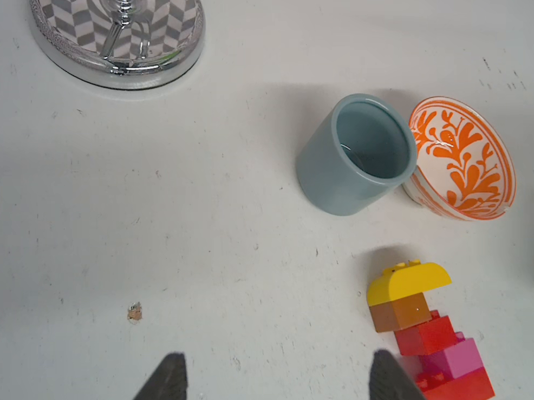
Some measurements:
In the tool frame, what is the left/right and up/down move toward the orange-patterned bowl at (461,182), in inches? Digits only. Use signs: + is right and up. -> 7.9, -3.9
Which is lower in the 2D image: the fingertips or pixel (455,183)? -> the fingertips
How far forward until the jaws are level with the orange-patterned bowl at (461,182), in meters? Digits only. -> 0.253
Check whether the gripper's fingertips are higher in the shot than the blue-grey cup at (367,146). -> no
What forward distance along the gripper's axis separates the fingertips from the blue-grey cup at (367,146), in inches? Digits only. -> 9.0
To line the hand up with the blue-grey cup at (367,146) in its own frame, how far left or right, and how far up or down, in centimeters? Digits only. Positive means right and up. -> 9.5, -5.2
